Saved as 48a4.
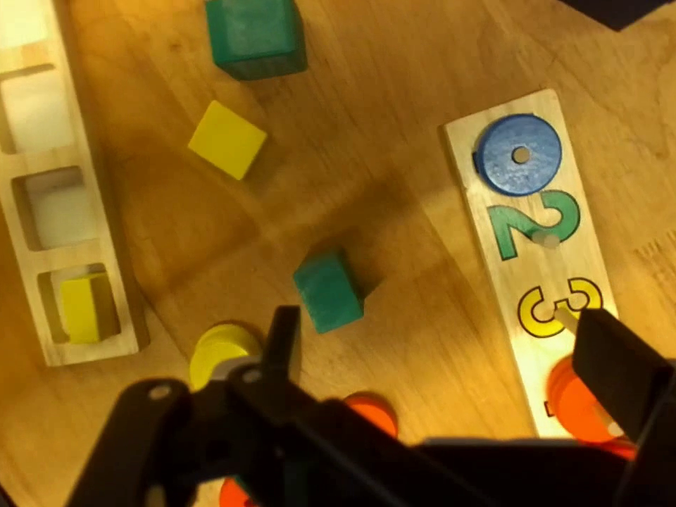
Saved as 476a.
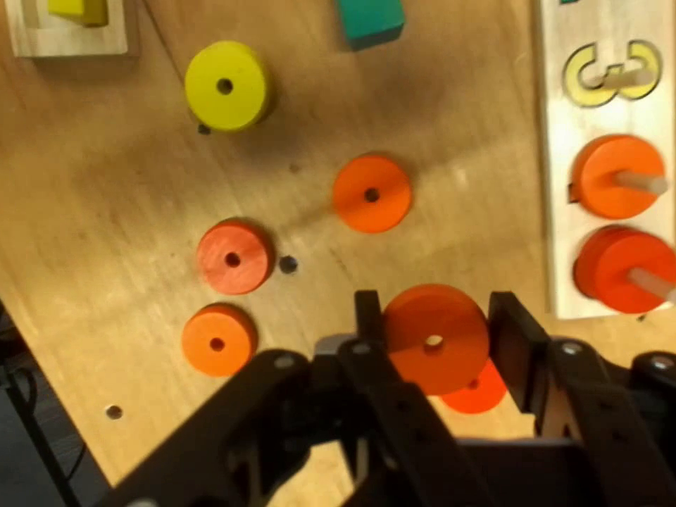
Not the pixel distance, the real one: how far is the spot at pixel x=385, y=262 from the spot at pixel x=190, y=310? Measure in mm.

106 millimetres

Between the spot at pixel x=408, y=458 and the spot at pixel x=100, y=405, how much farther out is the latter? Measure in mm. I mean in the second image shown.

208 millimetres

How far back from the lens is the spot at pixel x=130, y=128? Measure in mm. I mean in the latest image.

255 millimetres

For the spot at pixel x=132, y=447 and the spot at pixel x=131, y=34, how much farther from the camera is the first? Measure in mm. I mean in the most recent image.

56 millimetres

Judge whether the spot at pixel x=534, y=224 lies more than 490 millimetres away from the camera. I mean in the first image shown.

No

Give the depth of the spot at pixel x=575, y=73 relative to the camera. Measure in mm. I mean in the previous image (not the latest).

252 millimetres

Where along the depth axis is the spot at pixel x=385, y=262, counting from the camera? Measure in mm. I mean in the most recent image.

261 millimetres

